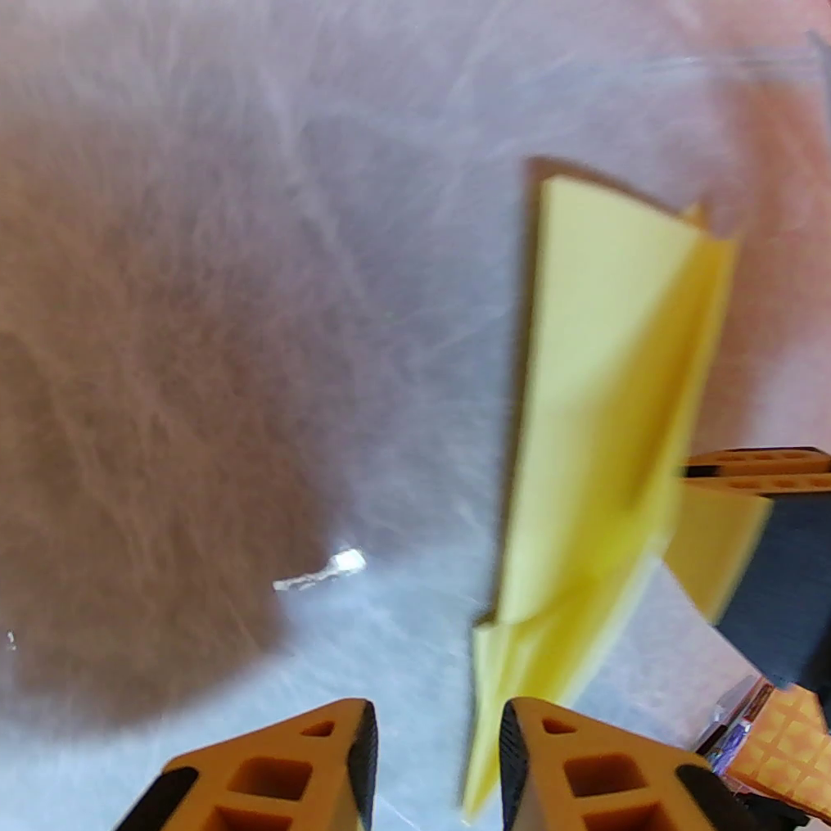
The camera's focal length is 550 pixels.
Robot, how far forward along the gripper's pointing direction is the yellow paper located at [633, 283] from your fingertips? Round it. 7cm
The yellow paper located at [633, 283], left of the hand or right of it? Right
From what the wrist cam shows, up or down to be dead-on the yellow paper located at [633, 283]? Up
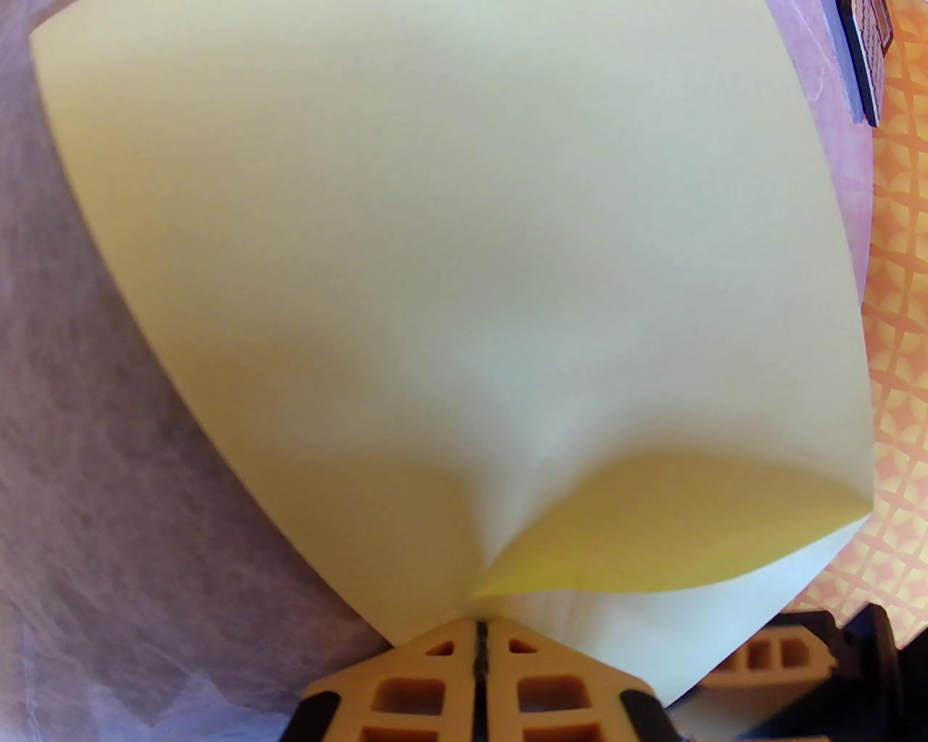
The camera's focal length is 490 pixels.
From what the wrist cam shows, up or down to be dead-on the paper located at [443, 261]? Up
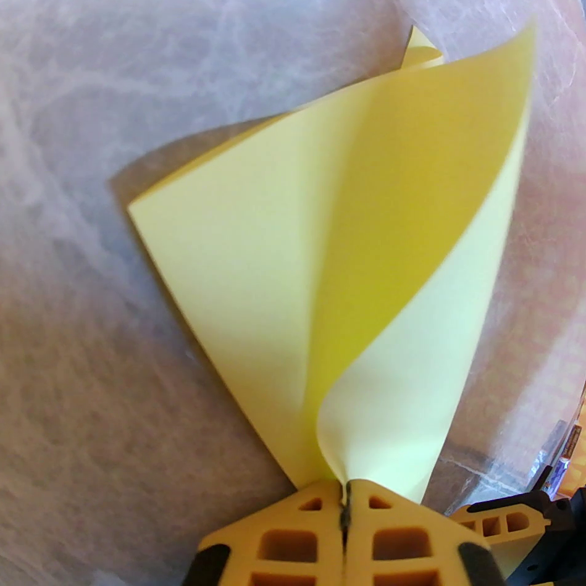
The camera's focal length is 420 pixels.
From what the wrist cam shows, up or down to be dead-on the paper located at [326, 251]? Up
